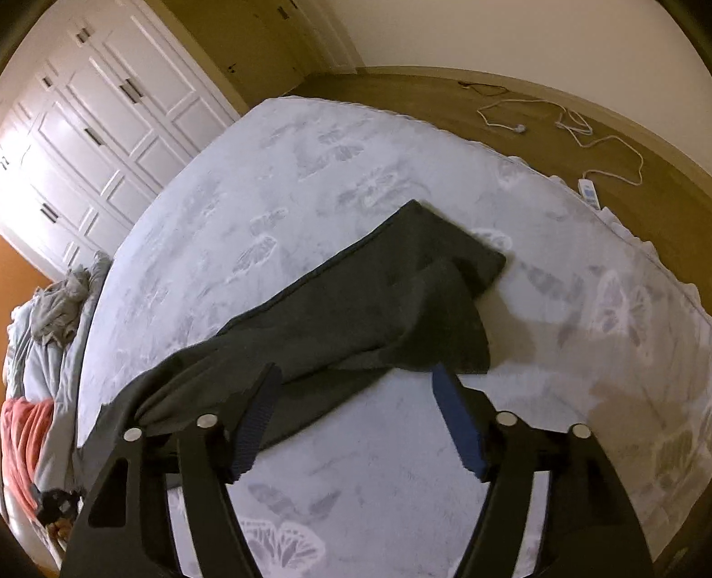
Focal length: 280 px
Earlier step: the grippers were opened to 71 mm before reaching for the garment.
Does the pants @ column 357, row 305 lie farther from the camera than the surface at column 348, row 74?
Nope
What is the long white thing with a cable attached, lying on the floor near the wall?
A power strip
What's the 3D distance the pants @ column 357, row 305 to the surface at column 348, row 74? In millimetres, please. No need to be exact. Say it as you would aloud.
Three thousand three hundred millimetres
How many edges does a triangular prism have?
A triangular prism has nine edges.
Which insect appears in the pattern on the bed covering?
Butterfly
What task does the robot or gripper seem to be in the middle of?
Folding or arranging clothing
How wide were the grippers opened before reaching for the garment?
The grippers were opened to 71 mm.
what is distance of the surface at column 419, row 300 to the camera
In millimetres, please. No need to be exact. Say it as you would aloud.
One hundred eighty-three millimetres
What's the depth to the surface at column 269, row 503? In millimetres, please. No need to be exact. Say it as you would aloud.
One hundred sixty millimetres
